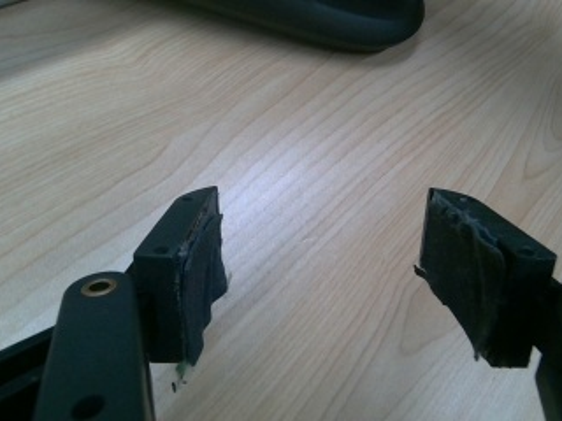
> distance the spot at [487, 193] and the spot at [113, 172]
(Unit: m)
0.179 m
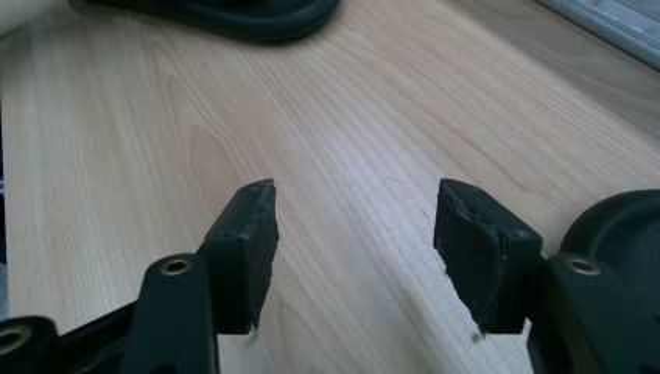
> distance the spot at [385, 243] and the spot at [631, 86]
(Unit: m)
0.162 m
